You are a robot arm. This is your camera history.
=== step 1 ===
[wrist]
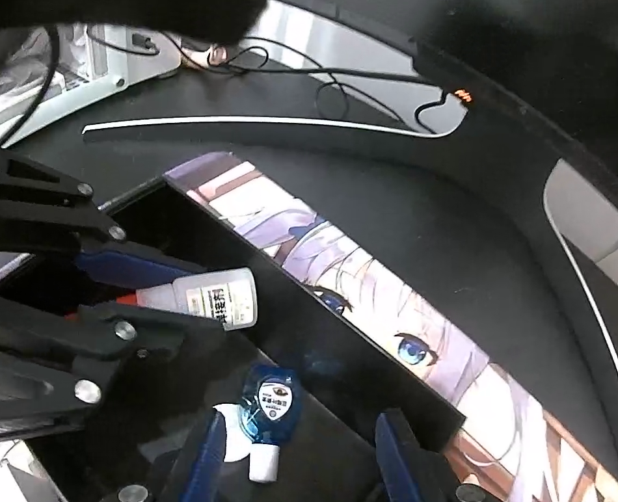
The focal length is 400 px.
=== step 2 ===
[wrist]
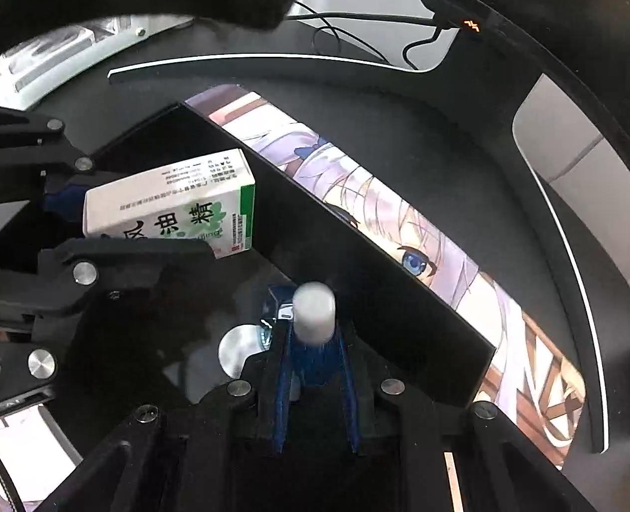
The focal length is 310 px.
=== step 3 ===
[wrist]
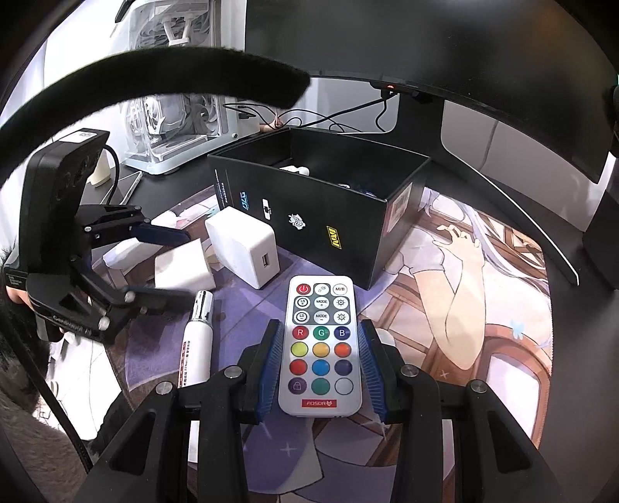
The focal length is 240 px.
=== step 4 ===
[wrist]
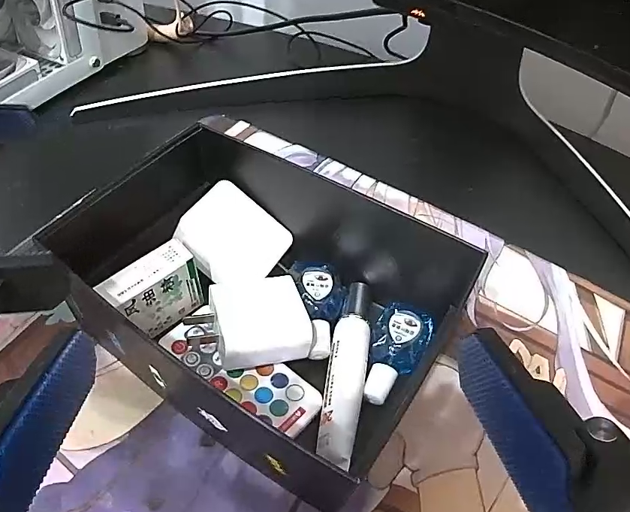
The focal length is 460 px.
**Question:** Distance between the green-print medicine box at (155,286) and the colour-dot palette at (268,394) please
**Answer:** Around 7.6 centimetres.

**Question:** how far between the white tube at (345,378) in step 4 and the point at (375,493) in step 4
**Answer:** roughly 5.8 centimetres

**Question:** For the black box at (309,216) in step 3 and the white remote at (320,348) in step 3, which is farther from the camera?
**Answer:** It's the black box.

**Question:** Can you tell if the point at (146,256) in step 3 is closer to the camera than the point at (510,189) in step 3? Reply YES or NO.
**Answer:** YES.

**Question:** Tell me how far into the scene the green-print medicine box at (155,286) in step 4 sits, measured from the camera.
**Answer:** Roughly 21.5 centimetres from the viewpoint.

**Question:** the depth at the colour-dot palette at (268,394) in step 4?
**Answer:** 21.6 centimetres, roughly.

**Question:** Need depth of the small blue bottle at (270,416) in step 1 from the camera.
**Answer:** It's about 17.0 centimetres away.

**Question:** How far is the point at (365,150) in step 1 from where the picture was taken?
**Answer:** 36.4 centimetres, roughly.

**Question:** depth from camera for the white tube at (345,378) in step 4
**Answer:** Around 21.5 centimetres.

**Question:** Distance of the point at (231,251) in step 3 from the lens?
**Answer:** Somewhere near 15.9 centimetres.

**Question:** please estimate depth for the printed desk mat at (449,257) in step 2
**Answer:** Maybe 20.3 centimetres.

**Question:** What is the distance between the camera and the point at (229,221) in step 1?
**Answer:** 27.8 centimetres or so.

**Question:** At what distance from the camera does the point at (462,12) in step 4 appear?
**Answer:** Roughly 22.3 centimetres from the viewpoint.

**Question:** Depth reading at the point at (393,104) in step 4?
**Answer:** 42.4 centimetres.

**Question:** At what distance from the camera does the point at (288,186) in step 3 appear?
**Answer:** 15.6 centimetres.

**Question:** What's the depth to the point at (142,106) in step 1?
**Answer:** I'd estimate 38.1 centimetres.

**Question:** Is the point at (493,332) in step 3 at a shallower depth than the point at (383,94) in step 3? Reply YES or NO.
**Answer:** YES.

